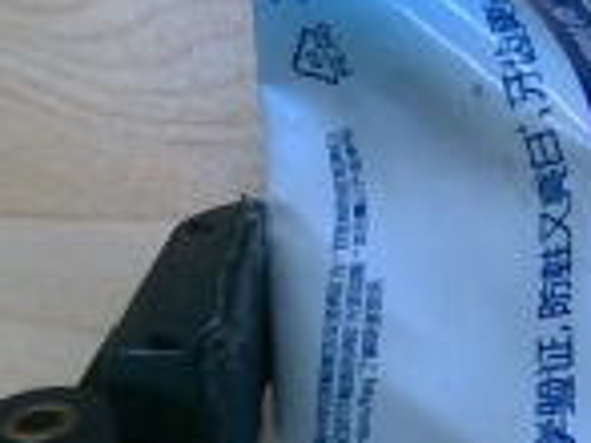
The picture puts the surface at column 383, row 267 at a depth of 7.6 centimeters.
The distance separating the surface at column 540, row 130 and the toothpaste tube at column 464, row 263 is roughly 1.3 centimeters.
In this image, the depth of the toothpaste tube at column 464, row 263 is roughly 7.3 centimeters.
As for the surface at column 343, row 179 and the surface at column 6, row 155, the farther away is the surface at column 6, row 155.
Relative to the camera, the surface at column 162, row 304 sits at a depth of 8.0 centimeters.
Of the surface at column 14, row 167 and the surface at column 428, row 78, the shallower in depth is the surface at column 428, row 78.
